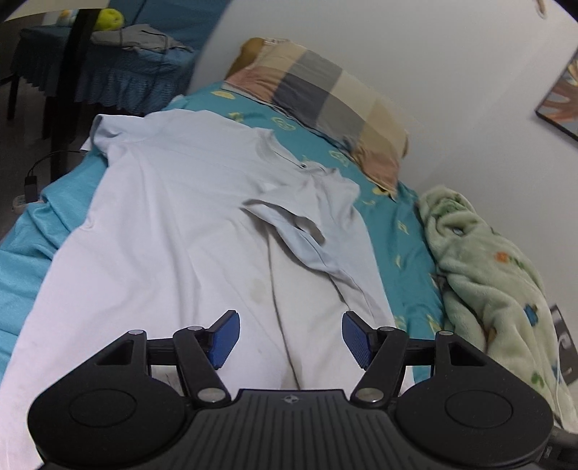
The surface at [322, 64] sits 0.823 m from the camera.
The surface at [215, 273] appears at a camera distance of 0.241 m.
Relative to the camera, the surface at [277, 69] sits at a depth of 0.763 m.
The surface at [282, 361] sits 0.227 m from the camera.
